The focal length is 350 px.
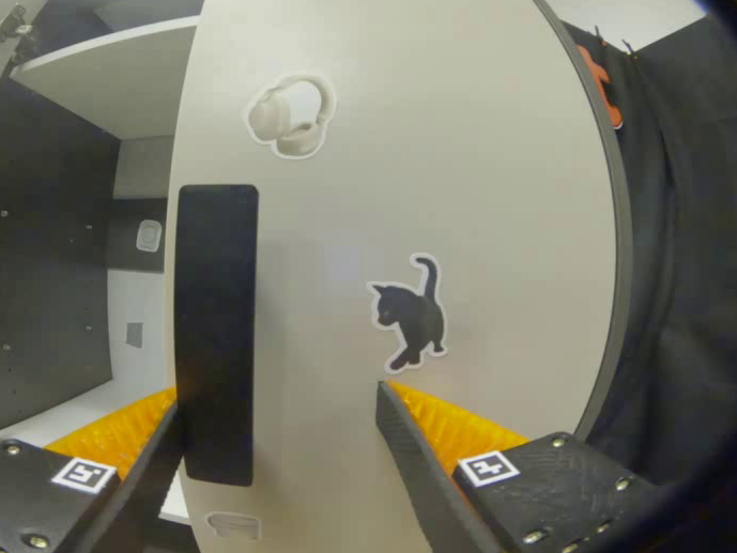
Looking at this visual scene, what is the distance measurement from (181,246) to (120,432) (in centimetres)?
8.0

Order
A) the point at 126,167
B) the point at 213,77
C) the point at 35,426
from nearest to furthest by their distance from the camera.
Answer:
the point at 213,77, the point at 35,426, the point at 126,167

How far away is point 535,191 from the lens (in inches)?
6.36

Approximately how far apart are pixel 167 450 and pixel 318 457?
8.3 centimetres

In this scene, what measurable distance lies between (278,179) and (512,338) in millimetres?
145

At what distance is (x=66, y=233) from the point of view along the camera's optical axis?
286mm

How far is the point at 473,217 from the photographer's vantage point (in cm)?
15.6

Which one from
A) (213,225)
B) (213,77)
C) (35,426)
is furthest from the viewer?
(35,426)

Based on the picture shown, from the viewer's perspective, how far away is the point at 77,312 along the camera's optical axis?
31.9cm

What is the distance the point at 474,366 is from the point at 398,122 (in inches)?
5.45

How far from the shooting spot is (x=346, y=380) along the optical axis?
15.1 centimetres

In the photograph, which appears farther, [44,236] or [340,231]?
[44,236]

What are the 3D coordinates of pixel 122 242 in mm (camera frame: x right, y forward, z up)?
(-343, 387, 49)

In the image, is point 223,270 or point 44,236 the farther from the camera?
point 44,236

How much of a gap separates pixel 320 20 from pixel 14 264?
0.38m

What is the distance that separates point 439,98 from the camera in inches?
5.97

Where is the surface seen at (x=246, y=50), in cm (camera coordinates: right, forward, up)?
(-5.7, 13.6, 13.7)

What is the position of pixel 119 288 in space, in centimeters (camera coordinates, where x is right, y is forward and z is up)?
(-35.0, 39.1, -2.8)

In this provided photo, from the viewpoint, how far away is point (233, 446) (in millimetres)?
113

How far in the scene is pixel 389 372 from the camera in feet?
0.51

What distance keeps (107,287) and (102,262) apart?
0.04 metres

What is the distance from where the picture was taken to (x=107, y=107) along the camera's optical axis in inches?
10.16
